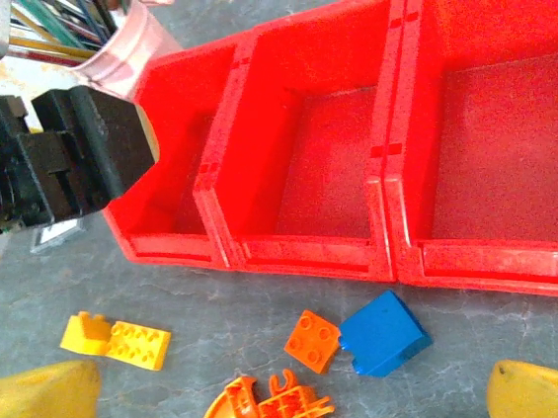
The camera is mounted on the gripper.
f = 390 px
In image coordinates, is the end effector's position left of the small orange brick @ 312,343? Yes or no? Yes.
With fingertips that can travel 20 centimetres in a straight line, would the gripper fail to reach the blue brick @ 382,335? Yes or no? No.
